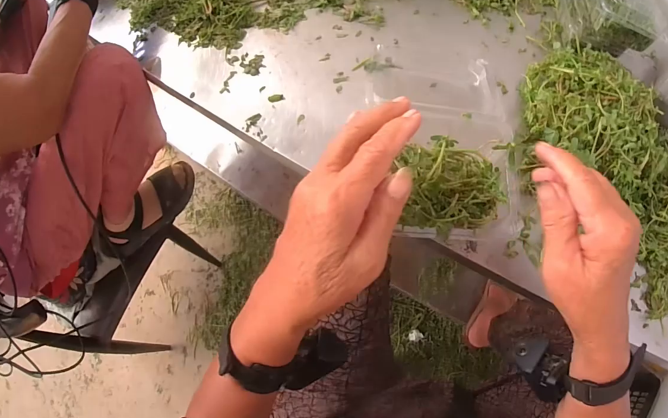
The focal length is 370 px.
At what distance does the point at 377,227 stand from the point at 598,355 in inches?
6.76

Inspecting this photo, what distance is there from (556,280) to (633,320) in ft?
0.642

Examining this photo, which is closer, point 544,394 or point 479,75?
point 544,394

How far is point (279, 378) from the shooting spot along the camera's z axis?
252mm

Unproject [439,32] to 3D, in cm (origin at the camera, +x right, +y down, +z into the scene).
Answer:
(12.1, -21.8, 40.0)

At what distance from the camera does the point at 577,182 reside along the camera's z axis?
0.182 meters

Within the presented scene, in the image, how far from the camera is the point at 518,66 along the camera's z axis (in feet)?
1.238

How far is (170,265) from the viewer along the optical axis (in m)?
1.104

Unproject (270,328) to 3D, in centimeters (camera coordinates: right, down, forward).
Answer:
(-4.2, 7.3, 21.8)

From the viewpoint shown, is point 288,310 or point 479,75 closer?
point 288,310

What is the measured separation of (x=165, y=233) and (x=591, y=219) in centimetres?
72.7

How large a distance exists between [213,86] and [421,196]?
254 mm

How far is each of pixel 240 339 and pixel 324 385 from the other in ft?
0.763

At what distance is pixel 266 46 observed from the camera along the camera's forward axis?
0.381m

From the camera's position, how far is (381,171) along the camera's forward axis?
0.203 meters

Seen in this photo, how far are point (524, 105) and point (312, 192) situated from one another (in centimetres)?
28.7

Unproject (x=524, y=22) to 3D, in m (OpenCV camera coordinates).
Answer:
(0.249, -0.261, 0.405)

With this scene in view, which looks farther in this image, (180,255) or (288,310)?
(180,255)

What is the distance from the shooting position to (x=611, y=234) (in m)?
0.164

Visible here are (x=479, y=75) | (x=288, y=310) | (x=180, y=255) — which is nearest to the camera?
(x=288, y=310)

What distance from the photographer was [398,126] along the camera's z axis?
0.687 feet

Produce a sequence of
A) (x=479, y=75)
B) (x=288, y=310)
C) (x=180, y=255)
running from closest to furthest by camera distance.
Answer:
(x=288, y=310) < (x=479, y=75) < (x=180, y=255)

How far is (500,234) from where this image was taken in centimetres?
30.0
